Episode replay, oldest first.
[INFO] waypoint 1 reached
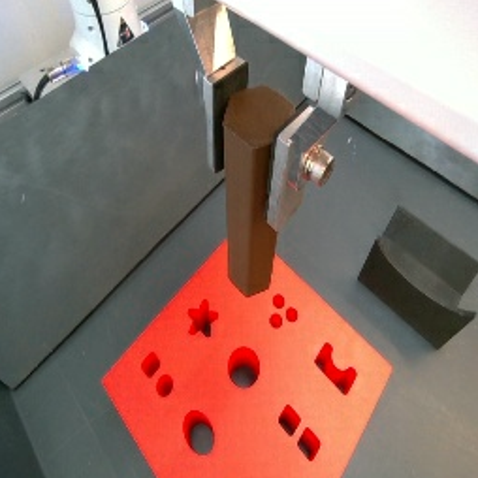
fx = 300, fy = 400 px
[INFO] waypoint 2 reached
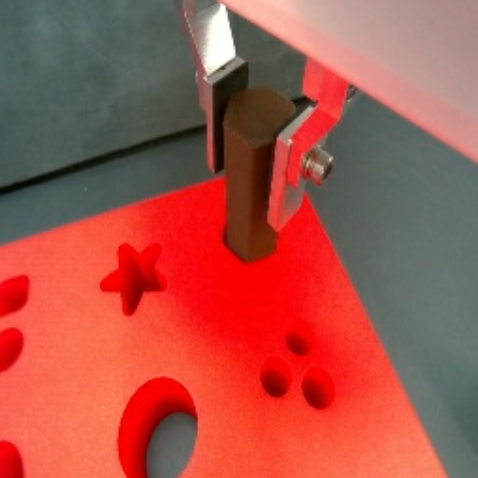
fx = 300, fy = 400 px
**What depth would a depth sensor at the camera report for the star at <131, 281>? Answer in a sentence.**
The camera's distance to the star at <131, 281> comes out to 0.188 m.

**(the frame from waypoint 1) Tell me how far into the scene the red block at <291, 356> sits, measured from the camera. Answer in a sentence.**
The distance from the camera to the red block at <291, 356> is 0.332 m.

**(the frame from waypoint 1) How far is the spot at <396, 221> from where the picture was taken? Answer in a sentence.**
Looking through the camera, the spot at <396, 221> is about 0.447 m away.

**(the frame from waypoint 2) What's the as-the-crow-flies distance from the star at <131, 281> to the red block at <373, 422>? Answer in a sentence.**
Taking depth into account, the star at <131, 281> and the red block at <373, 422> are 0.148 m apart.

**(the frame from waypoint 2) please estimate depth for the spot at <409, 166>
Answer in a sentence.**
The camera is separated from the spot at <409, 166> by 0.283 m.

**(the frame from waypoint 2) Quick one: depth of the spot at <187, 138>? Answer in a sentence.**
The camera depth at the spot at <187, 138> is 0.299 m.

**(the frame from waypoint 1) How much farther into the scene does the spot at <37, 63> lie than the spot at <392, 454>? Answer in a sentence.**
The additional distance from the camera to the spot at <37, 63>, beyond the spot at <392, 454>, is 0.449 m.

